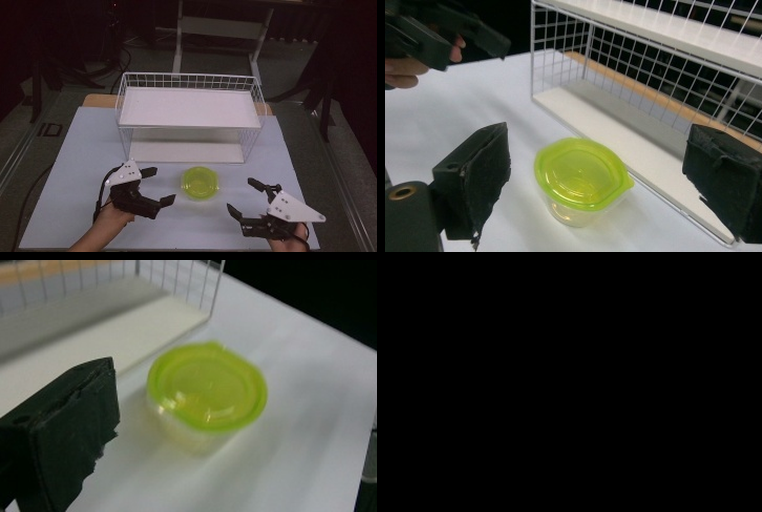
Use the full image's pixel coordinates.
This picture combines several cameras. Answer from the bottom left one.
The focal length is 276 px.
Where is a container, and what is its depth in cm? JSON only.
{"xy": [206, 392], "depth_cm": 24.2}
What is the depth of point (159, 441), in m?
0.257
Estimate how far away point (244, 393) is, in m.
0.248
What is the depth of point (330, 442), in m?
0.305
